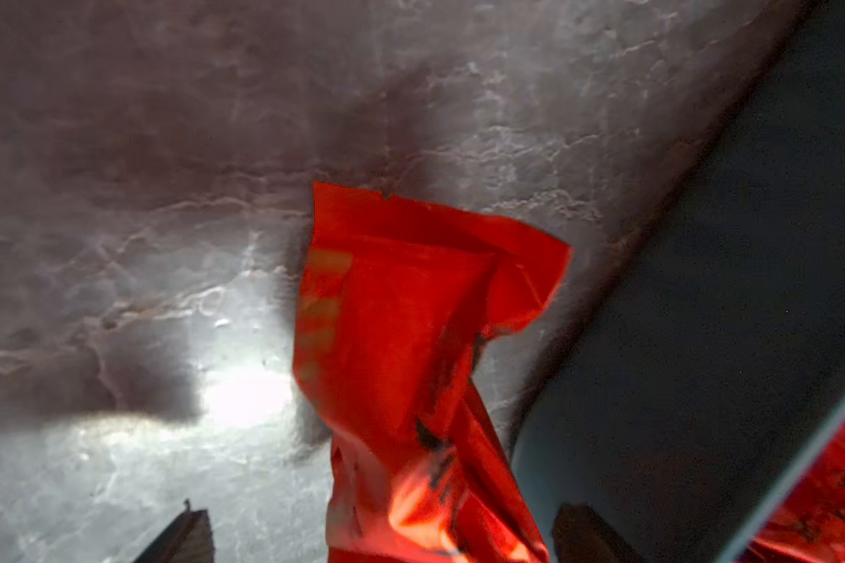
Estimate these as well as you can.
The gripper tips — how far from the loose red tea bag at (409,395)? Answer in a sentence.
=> The loose red tea bag at (409,395) is 31 mm away.
